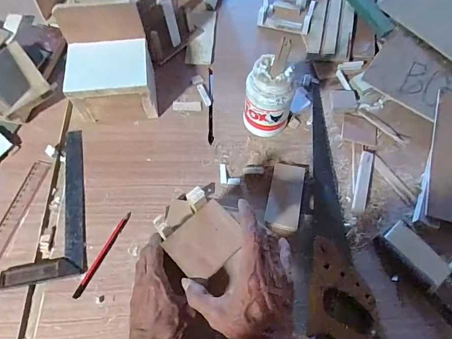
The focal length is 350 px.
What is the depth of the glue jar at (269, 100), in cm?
57.9
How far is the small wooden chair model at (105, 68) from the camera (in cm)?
58.3
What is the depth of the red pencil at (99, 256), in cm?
52.5
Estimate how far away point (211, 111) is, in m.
0.65
